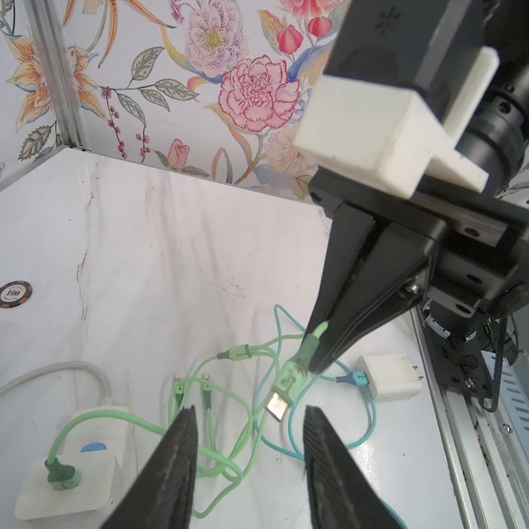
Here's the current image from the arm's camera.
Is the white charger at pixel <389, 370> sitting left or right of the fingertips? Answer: Pretty sure it's right.
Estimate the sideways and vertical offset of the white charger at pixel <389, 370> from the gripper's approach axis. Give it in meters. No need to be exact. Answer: Move 0.16 m right and 0.18 m down.
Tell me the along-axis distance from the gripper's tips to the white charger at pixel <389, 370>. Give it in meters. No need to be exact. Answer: 0.19 m in the pointing direction.
